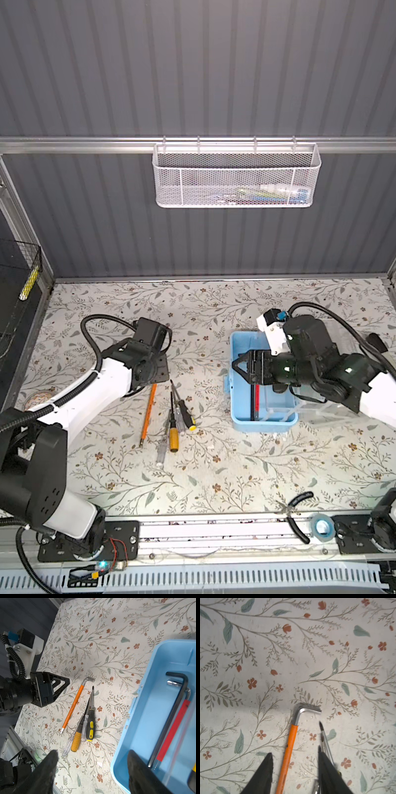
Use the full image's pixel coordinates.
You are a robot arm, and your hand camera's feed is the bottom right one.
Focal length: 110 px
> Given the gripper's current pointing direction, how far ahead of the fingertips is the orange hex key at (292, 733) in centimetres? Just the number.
7
